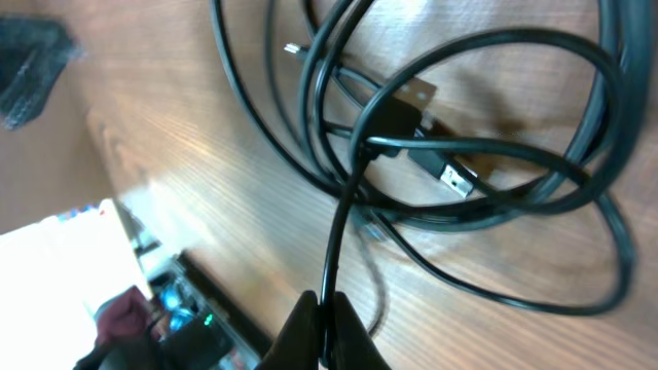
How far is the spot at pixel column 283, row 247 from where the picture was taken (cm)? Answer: That's 26.3 centimeters.
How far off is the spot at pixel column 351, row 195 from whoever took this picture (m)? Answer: Close to 0.100 meters.
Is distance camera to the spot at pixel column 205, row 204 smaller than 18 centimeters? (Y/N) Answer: N.
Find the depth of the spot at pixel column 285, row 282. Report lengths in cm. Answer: Roughly 28.6 centimeters from the viewpoint.
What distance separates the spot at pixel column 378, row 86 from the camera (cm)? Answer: I'd estimate 13.8 centimeters.
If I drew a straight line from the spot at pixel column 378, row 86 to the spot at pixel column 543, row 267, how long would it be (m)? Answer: Around 0.093 meters, point to point.
